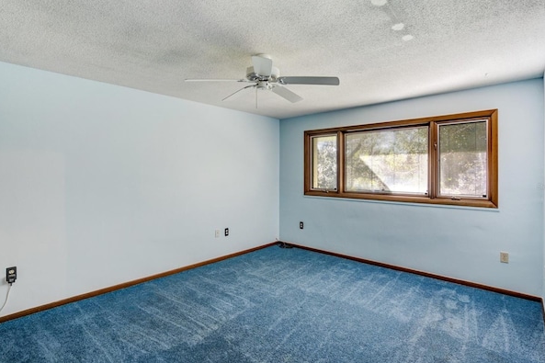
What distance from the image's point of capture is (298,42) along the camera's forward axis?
217cm

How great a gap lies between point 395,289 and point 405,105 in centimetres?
229

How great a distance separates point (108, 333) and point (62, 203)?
1364mm

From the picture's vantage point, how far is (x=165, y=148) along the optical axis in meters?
3.74

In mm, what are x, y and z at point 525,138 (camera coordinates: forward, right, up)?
(3018, 2595, 443)

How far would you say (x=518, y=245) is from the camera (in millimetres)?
3073

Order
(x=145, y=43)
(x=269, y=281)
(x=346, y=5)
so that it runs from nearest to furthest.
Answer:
1. (x=346, y=5)
2. (x=145, y=43)
3. (x=269, y=281)

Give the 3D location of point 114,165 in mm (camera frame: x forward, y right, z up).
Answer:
(3293, -1743, 171)

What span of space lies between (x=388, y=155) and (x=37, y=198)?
13.3 ft

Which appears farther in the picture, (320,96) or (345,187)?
(345,187)

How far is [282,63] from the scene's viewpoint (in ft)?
8.41

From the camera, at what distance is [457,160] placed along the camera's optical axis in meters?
3.49

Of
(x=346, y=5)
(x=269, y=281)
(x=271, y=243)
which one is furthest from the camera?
(x=271, y=243)

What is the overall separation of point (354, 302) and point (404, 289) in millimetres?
748

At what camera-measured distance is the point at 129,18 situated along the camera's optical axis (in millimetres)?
1868

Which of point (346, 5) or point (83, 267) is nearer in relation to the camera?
point (346, 5)

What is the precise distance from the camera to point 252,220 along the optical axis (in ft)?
16.0

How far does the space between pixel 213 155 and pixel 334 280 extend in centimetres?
237

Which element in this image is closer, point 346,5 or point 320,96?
point 346,5

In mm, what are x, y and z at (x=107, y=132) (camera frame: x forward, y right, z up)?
(3241, -1782, 527)

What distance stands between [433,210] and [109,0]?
3.75 meters

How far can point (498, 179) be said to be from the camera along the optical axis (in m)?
3.17

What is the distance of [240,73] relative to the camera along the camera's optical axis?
2.85 meters
